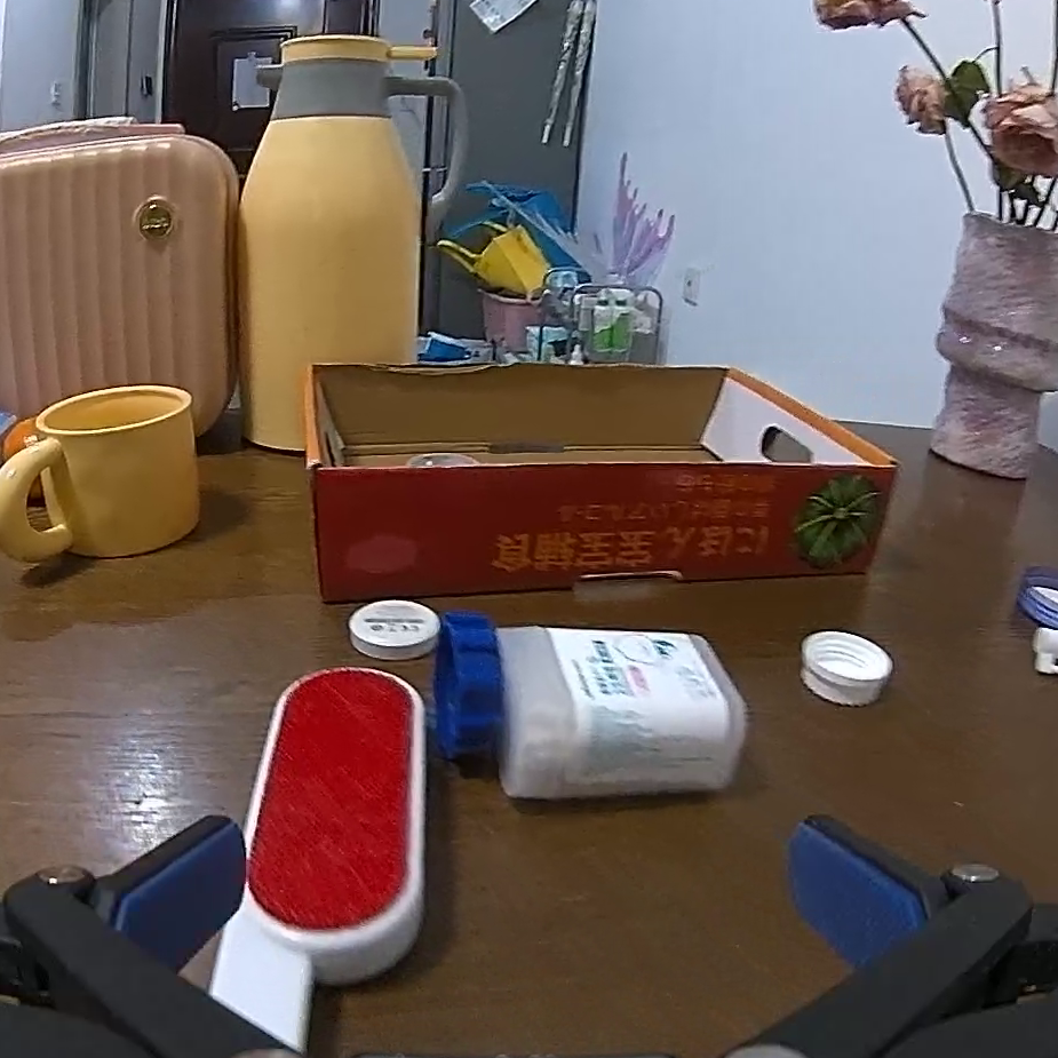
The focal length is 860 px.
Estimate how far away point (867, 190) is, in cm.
122.9
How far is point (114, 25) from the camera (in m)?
3.049
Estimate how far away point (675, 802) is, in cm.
30.6
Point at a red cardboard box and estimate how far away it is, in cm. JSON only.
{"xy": [610, 471], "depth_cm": 41.3}
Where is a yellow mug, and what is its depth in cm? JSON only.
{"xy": [113, 456], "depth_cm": 42.0}
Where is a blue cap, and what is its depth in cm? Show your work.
Position in the image: (469, 678)
Edge pixels: (468, 611), (468, 756)
Size in pixels = 756 − 611 = 145 px
Actual size ≈ 5.2 cm
Depth = focal length × actual size / size in pixels = 860 × 5.2 / 145 = 30.8 cm
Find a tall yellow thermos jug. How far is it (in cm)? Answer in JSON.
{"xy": [329, 214], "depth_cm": 53.9}
